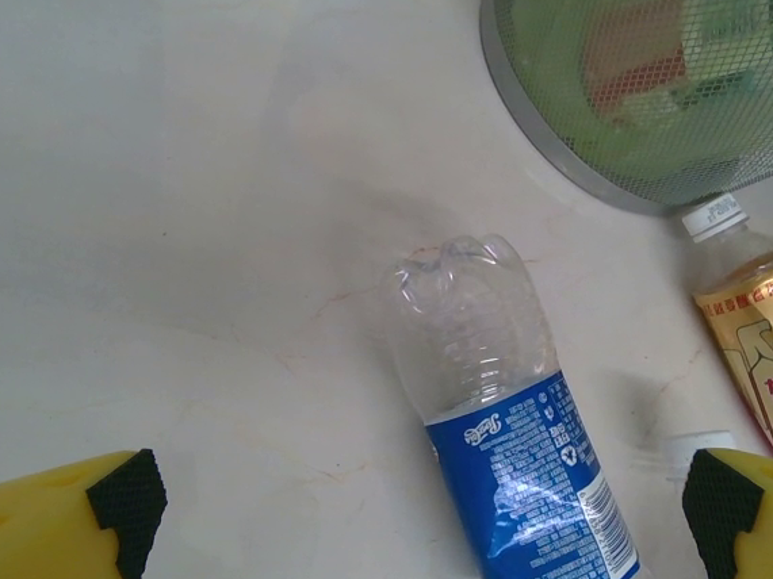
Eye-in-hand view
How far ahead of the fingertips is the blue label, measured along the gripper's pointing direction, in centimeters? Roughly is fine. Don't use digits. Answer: Seven centimetres.
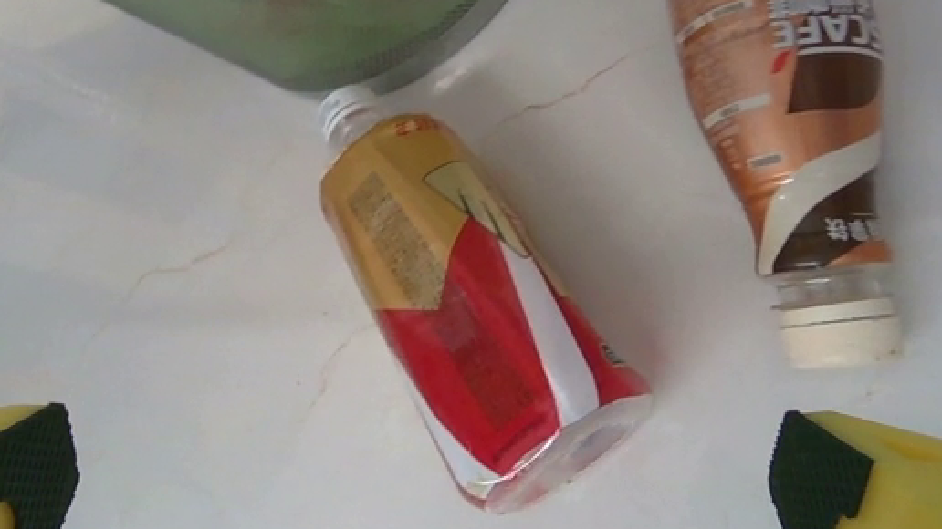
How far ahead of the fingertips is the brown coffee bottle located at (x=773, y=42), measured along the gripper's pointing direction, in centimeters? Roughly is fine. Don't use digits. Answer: Fourteen centimetres.
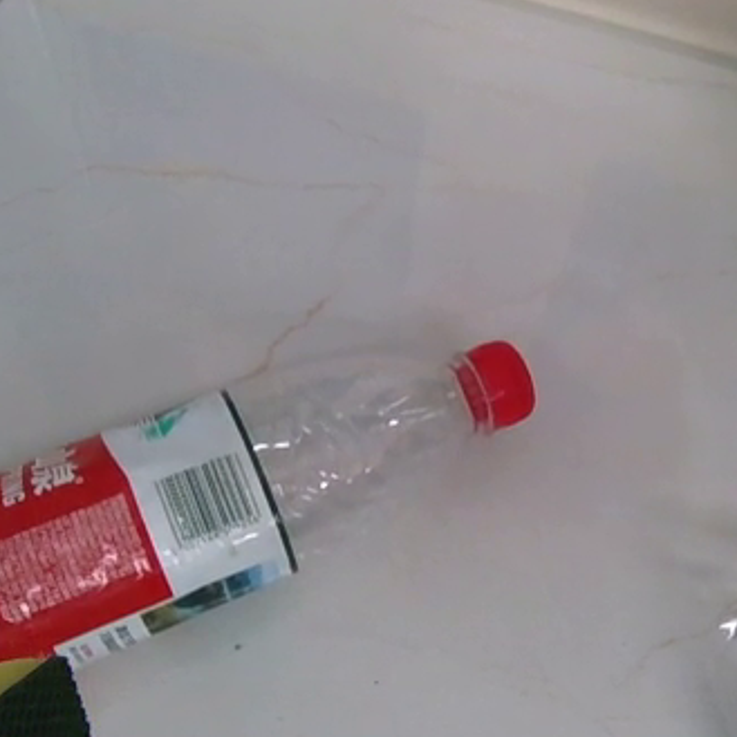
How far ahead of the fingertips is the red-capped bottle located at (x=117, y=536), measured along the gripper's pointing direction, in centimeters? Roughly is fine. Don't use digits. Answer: Fourteen centimetres.
